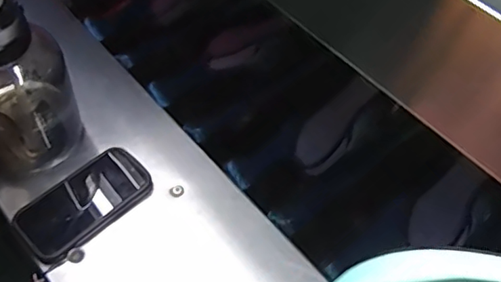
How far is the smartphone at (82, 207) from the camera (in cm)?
63.5
